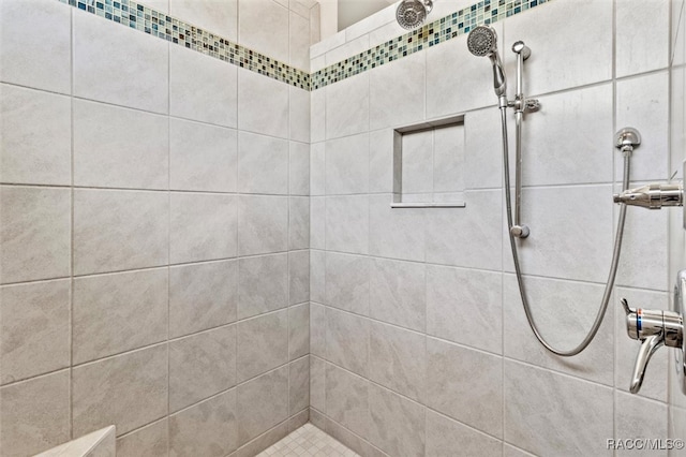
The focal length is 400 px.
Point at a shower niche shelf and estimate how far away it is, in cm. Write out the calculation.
Location: (429, 164)
Edges: (420, 207), (438, 119)
Span in pixels = √((438 − 420)² + (207 − 119)²) = 90 px
Actual span ≈ 33.8 cm
Depth = focal length × actual span ÷ span in pixels = 400 × 33.8 ÷ 90 = 150.2 cm
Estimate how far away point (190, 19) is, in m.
1.458
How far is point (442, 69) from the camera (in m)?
1.412
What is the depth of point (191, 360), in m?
1.485
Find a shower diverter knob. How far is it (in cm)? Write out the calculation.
Location: (651, 336)
Edges: (632, 393), (660, 309)
Span in pixels = √((660 − 632)² + (393 − 309)²) = 89 px
Actual span ≈ 14.3 cm
Depth = focal length × actual span ÷ span in pixels = 400 × 14.3 ÷ 89 = 64.3 cm
